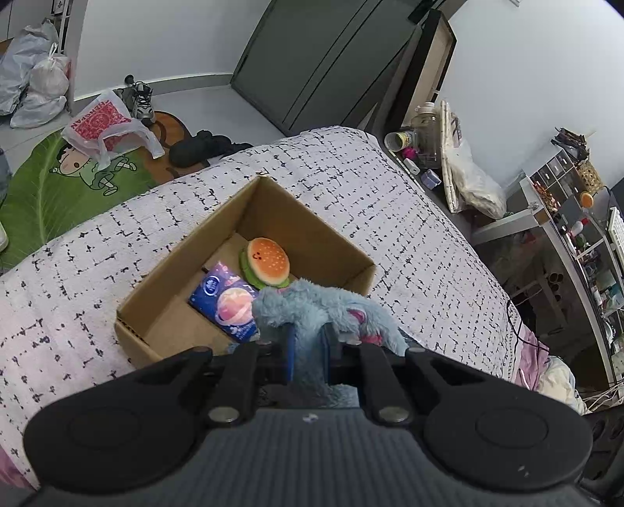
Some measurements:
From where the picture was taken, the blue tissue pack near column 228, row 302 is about 273 mm away.
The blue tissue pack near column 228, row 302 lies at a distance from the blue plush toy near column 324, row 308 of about 148 mm.
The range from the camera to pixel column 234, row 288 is 278 mm.
